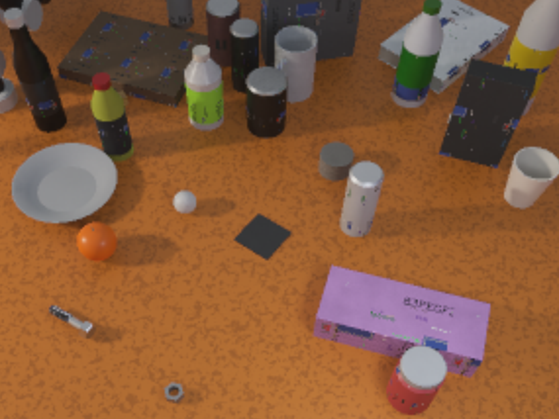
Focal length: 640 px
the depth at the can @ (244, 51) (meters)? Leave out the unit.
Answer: 1.24
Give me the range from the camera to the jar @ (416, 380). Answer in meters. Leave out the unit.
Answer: 0.83
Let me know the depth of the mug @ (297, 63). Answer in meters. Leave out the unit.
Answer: 1.24
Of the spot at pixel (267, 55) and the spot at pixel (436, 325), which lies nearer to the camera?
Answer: spot at pixel (436, 325)
